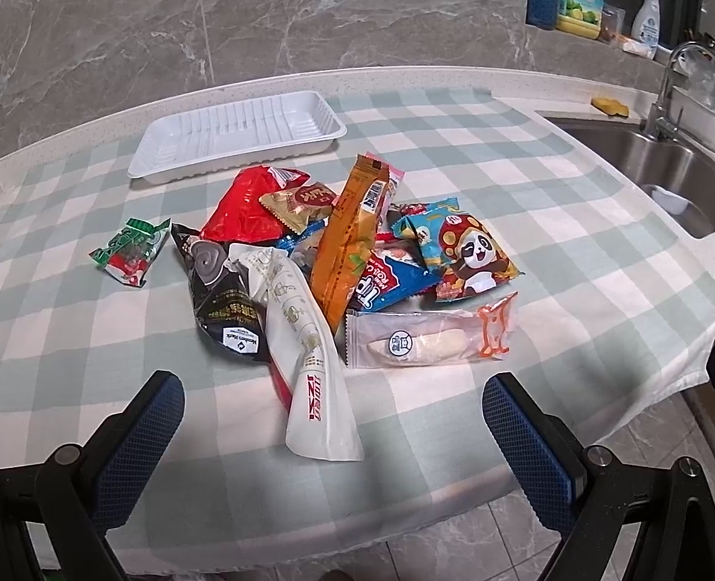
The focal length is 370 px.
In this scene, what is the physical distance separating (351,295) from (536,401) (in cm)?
15.3

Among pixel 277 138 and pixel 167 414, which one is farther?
pixel 277 138

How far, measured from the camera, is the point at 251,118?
573 mm

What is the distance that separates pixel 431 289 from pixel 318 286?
0.096m

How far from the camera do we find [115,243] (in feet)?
0.988

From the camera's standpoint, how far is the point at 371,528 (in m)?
0.183

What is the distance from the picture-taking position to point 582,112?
76.6 cm

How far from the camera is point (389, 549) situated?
844 mm

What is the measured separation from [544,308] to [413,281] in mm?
127

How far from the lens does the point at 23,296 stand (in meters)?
0.277

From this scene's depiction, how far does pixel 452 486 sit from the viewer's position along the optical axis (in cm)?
19.6

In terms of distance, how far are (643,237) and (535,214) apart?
16.9 cm

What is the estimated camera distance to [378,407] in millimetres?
234

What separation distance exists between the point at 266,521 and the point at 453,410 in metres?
0.136

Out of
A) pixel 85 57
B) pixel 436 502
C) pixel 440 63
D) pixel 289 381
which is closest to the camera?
pixel 436 502

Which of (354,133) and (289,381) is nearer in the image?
(289,381)

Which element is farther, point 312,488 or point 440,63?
point 440,63

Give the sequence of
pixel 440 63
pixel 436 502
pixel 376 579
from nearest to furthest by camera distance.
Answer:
pixel 436 502
pixel 440 63
pixel 376 579

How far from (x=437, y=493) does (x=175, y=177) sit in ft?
1.505

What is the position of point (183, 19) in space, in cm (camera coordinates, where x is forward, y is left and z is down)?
(42.6, 27.1, -43.2)

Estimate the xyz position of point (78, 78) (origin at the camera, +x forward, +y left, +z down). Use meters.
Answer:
(0.397, 0.444, -0.339)

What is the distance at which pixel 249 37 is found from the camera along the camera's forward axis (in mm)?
495

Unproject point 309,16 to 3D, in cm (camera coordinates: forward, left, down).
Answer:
(50.5, 7.4, -46.7)
